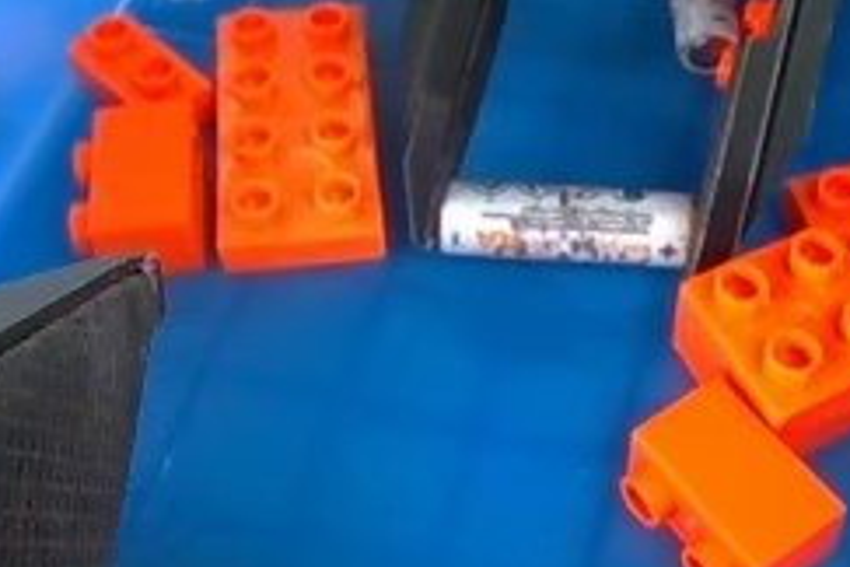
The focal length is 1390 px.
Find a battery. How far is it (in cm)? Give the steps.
Location: (491, 218)
Opposite edges: (442, 216), (689, 230)
Span in pixels = √((689 − 442)² + (230 − 216)²) = 247 px
Physical span ≈ 4.4 cm
Distance from the camera = focal length × physical span / span in pixels = 1390 × 4.4 / 247 = 24.8 cm
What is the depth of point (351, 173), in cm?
25.4
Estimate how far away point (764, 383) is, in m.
0.218
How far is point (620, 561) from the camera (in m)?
0.216
